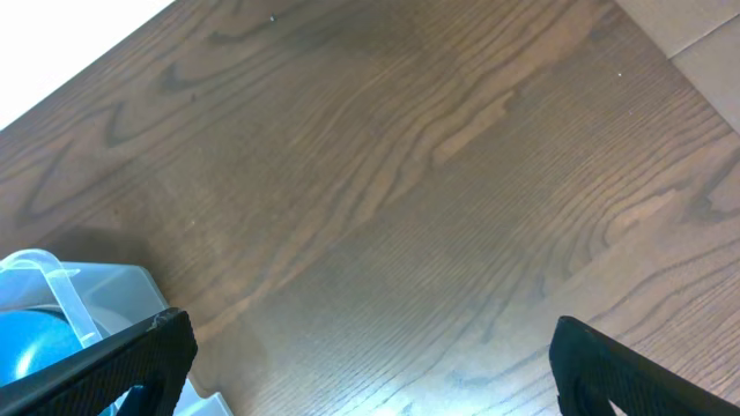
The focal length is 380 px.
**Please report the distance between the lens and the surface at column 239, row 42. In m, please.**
about 0.441 m

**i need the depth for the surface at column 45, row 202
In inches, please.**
about 17.4 in

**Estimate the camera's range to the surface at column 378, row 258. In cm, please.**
about 41.0 cm

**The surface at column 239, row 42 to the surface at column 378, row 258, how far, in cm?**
about 30.1 cm

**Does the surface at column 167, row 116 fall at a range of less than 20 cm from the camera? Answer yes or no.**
no

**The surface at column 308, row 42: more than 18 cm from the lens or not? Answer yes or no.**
yes

